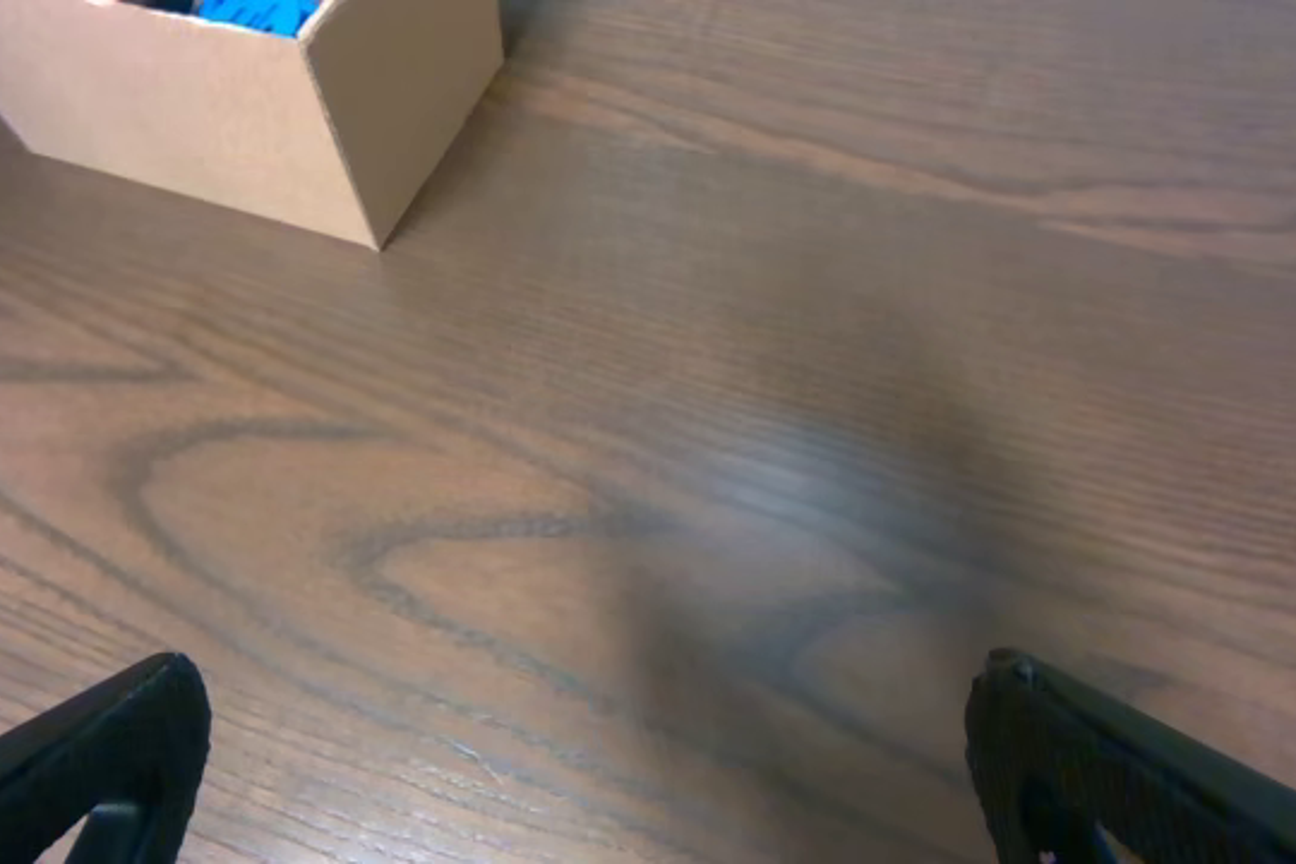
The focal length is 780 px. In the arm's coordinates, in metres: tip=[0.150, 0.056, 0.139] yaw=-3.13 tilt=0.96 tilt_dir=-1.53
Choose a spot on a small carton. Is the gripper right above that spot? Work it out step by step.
Small carton: at (296, 128)
Going straight down, the gripper lands at: (602, 813)
Gap right in the image ≈ -0.108 m
Gap up in the image ≈ 0.217 m
Image right, in the arm's axes = (cos(yaw), sin(yaw)) = (cos(-3.13), sin(-3.13)) = (-1.000, -0.012)
Image up, in the arm's axes = (-sin(yaw), cos(yaw)) = (0.012, -1.000)
Move = gap right · image right + gap up · image up = -0.108 · (-1.000, -0.012) + 0.217 · (0.012, -1.000) = (0.111, -0.216) m
New position = tip + move = (0.150, 0.056) + (0.111, -0.216) = (0.261, -0.160) m
Length of the move = √(0.111² + (-0.216)²) = 0.243 m
Lined up (within 0.02 m)? 0.243 ≥ 0.02, so no
